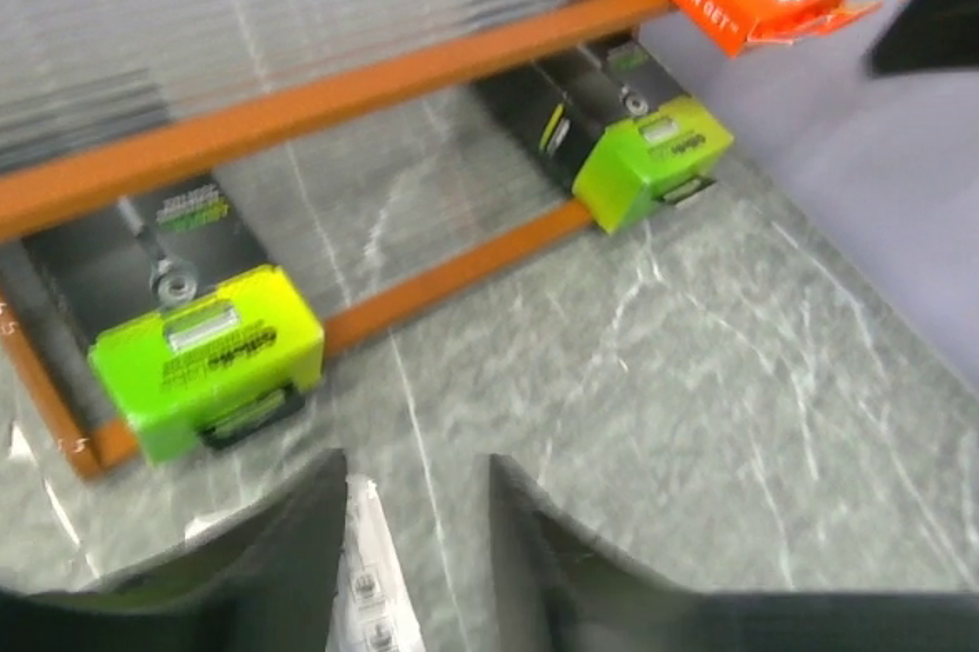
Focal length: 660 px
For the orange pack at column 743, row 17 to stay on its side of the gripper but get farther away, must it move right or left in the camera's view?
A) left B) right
B
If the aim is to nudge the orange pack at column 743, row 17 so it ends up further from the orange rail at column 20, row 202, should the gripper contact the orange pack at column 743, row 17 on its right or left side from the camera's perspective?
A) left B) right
A
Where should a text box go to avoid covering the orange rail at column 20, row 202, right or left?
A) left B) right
B
